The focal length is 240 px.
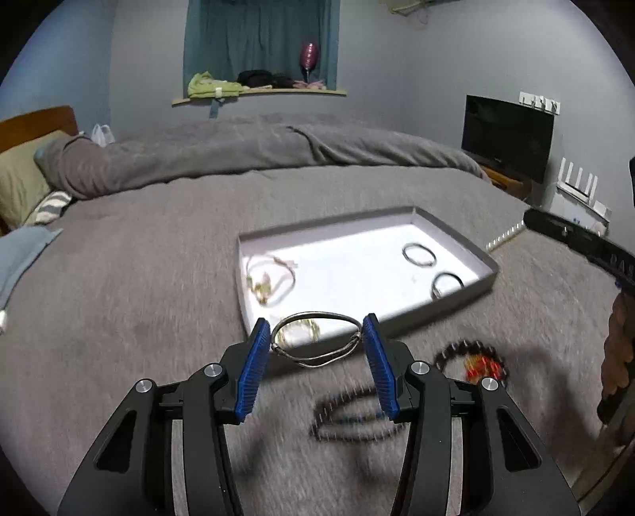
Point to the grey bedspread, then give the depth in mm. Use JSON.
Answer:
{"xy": [139, 278], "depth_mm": 276}

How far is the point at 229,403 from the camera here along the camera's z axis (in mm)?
63

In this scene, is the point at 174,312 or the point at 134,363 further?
the point at 174,312

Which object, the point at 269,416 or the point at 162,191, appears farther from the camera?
the point at 162,191

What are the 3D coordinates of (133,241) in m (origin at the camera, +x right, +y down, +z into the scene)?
(-0.336, -0.038, 0.355)

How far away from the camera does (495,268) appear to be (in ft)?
0.81

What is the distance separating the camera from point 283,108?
1.92m

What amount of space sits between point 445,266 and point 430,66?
2.33m

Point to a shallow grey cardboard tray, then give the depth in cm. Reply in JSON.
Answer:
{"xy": [457, 242], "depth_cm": 31.5}

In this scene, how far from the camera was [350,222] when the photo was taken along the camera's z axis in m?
0.36

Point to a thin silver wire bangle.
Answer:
(316, 346)

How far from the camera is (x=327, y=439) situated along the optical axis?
13.7 centimetres

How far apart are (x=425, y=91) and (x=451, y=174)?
1.70m

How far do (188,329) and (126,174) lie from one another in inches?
28.35

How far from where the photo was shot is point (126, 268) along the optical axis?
0.951 ft

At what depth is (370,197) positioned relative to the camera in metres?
0.51

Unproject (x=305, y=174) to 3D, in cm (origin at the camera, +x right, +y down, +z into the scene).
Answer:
(-3.3, -24.1, 64.2)

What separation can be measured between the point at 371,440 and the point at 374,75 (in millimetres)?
2703

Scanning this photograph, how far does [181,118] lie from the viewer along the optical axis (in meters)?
1.64

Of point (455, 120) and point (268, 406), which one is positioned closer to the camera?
point (268, 406)
